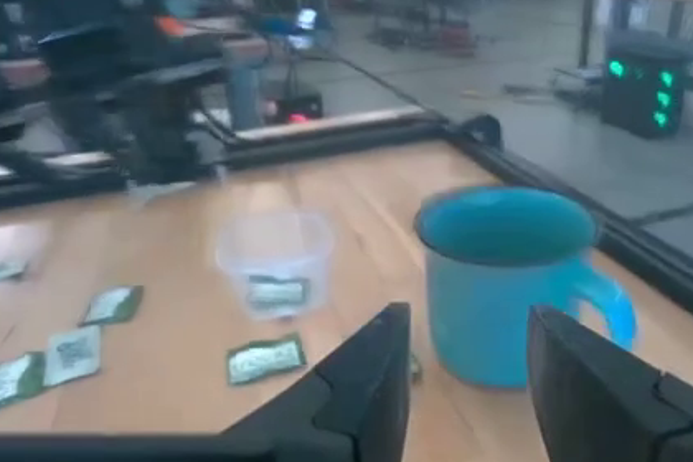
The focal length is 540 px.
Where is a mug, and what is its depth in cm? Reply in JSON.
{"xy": [512, 278], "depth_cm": 29.5}
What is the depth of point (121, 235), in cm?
55.8
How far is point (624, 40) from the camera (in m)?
3.423
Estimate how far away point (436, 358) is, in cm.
36.2
